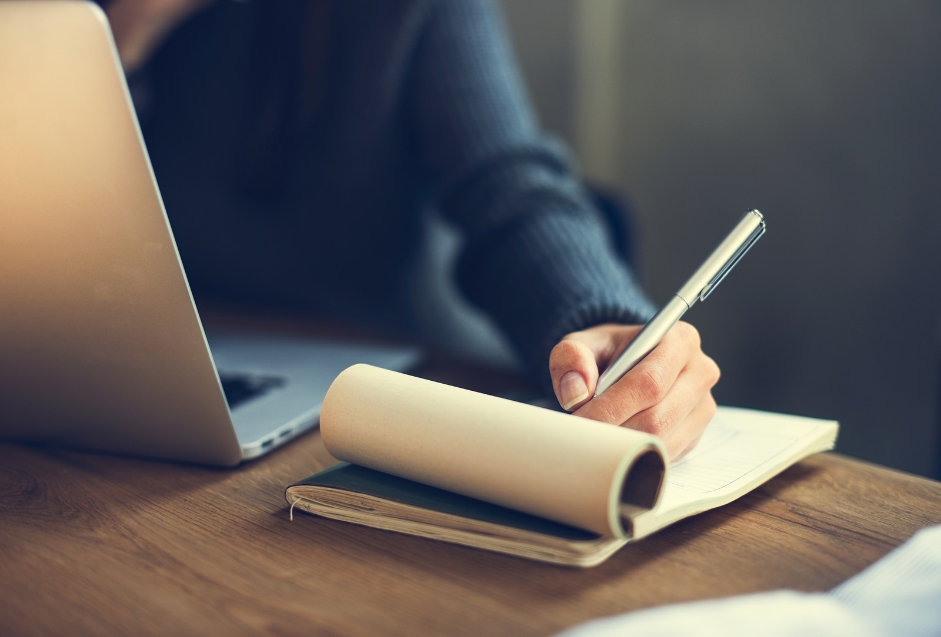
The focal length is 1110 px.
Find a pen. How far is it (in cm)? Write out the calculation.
Pixel: (686, 297)
Edges: (592, 396), (763, 216)
Size in pixels = sqrt((763 - 592)**2 + (396 - 216)**2) = 248 px
Actual size ~ 12.0 cm
Distance from the camera = focal length * actual size / size in pixels = 1110 * 12.0 / 248 = 53.7 cm
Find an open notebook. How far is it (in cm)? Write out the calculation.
Pixel: (530, 467)
Edges: (293, 486), (827, 448)
Size in pixels = sqrt((827 - 293)**2 + (486 - 448)**2) = 535 px
Actual size ~ 23.0 cm
Distance from the camera = focal length * actual size / size in pixels = 1110 * 23.0 / 535 = 47.7 cm
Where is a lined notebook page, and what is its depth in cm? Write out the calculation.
Pixel: (738, 452)
Edges: (664, 488), (832, 422)
Size in pixels = sqrt((832 - 664)**2 + (488 - 422)**2) = 180 px
Actual size ~ 8.8 cm
Distance from the camera = focal length * actual size / size in pixels = 1110 * 8.8 / 180 = 54.3 cm
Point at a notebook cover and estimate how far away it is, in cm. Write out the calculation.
Pixel: (439, 499)
Edges: (292, 485), (600, 536)
Size in pixels = sqrt((600 - 292)**2 + (536 - 485)**2) = 312 px
Actual size ~ 13.8 cm
Distance from the camera = focal length * actual size / size in pixels = 1110 * 13.8 / 312 = 49.1 cm
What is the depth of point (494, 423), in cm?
46.7
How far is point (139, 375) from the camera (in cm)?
51.7
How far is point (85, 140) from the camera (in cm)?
46.7
